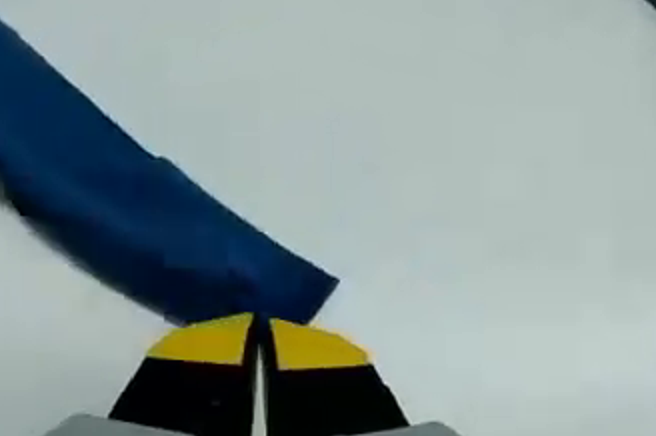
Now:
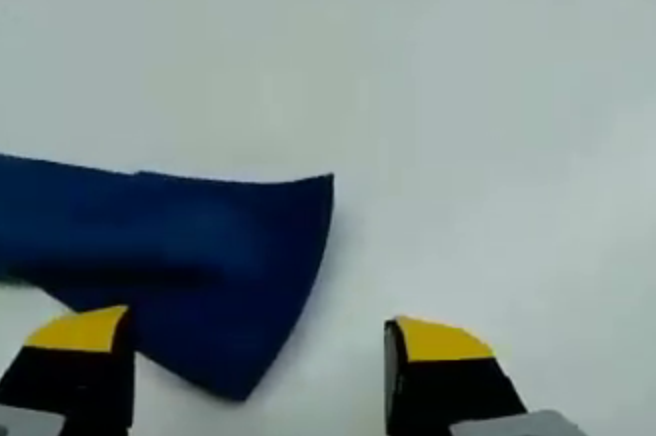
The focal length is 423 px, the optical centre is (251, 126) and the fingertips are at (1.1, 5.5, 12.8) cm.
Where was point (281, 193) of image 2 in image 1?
[286, 261]
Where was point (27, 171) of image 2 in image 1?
[59, 91]
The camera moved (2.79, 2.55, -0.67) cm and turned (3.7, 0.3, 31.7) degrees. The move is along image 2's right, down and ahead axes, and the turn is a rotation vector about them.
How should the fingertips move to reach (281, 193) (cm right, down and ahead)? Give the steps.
In image 1: (286, 261)
Lens distortion: small
Without the rotation = (286, 261) rotated by (-3.7, -0.3, -31.7) degrees = (359, 251)
Disparity in x = 359 - 281 = 78 px
Pixels from centre = 359 - 251 = 108 px
Depth = (focal length · move right - pixels from centre · move ahead) / disparity = (423 · 2.79 - 108 · (-0.67)) / 78 = (1180.17 - (-72.36)) / 78 = 1252.53 / 78 = 16.1 cm
Right of the camera = (x - centre x) · depth / focal length = (281 - 251) · 16.1 / 423 = 1.1 cm
Down from the camera = (y - centre y) · depth / focal length = (193 - 126) · 16.1 / 423 = 2.6 cm
Offset = (right, down, depth) - fingertips = (1.1, 2.6, 16.1) - (1.1, 5.5, 12.8) = (0.0, -2.9, 3.3) cm
Between the fingers? no
